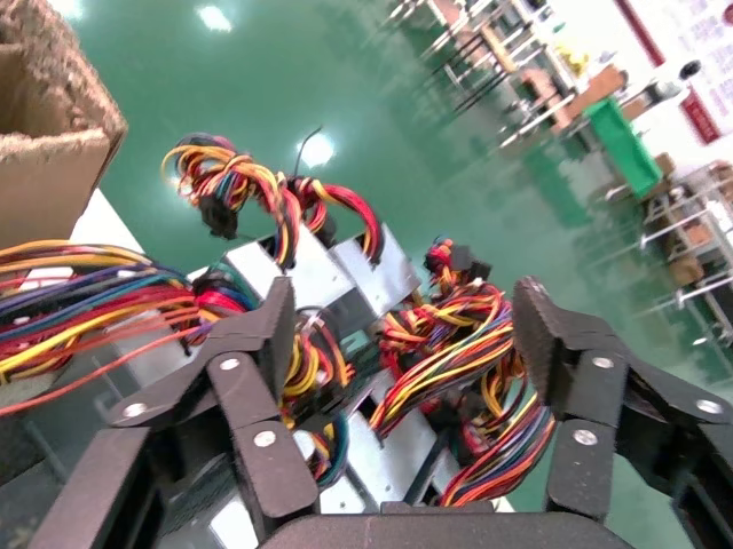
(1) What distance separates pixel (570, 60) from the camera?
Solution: 408.3 centimetres.
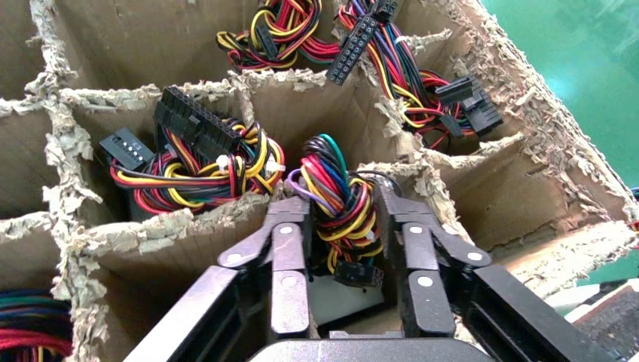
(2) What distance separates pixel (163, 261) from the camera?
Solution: 16.5 centimetres.
